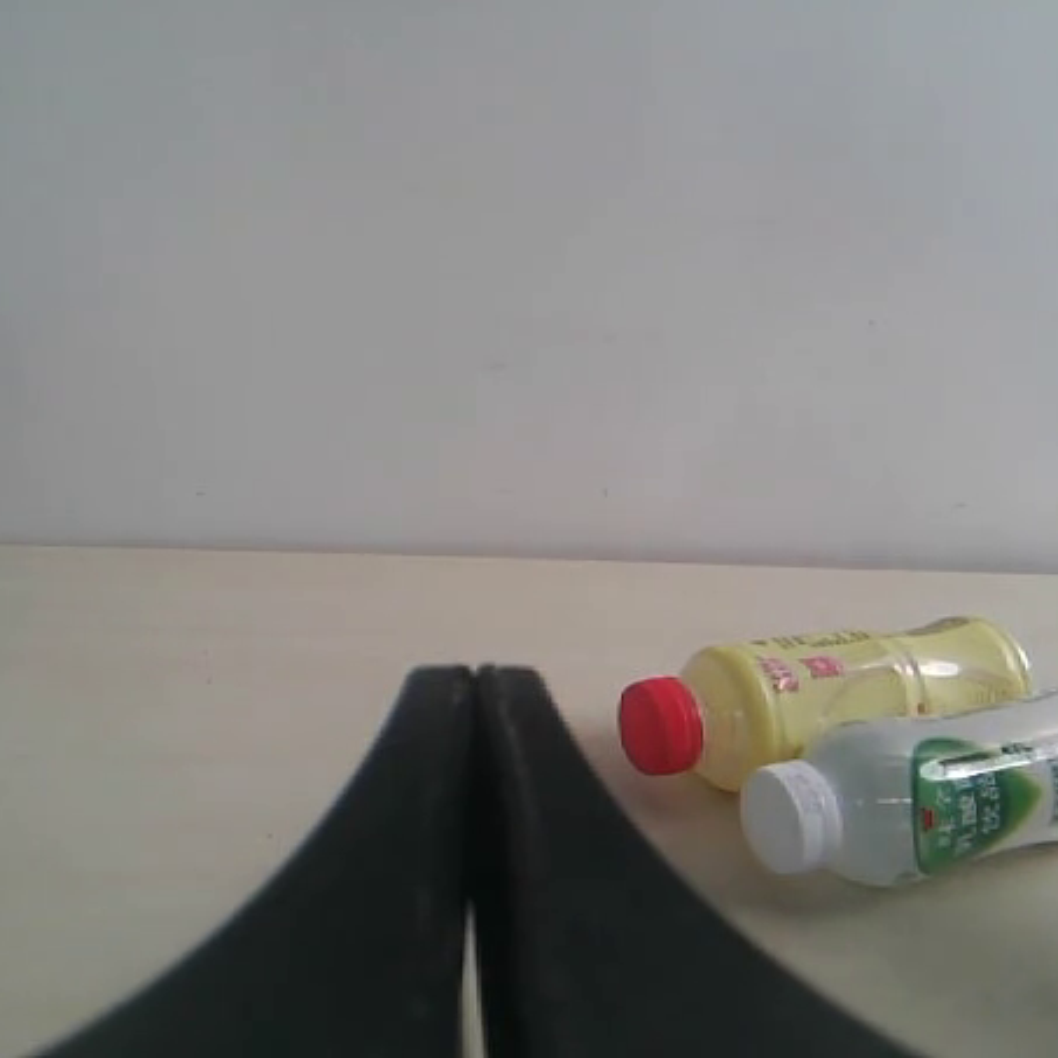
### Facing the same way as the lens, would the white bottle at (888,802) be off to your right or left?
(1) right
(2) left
(1) right

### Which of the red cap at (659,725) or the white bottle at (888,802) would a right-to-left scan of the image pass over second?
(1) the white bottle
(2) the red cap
(2) the red cap

